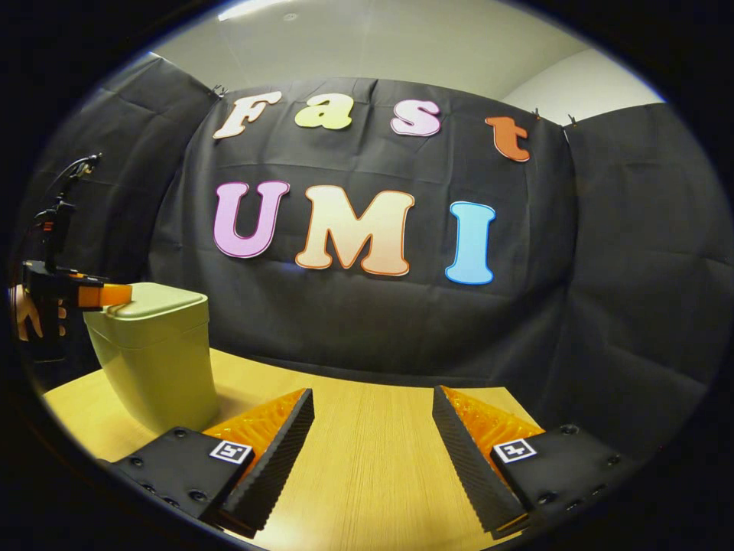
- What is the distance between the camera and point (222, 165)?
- 79.9 cm.
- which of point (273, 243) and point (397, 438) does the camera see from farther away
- Point (273, 243).
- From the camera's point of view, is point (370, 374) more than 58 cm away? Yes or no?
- Yes.
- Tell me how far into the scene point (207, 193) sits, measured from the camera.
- 80.2 cm.
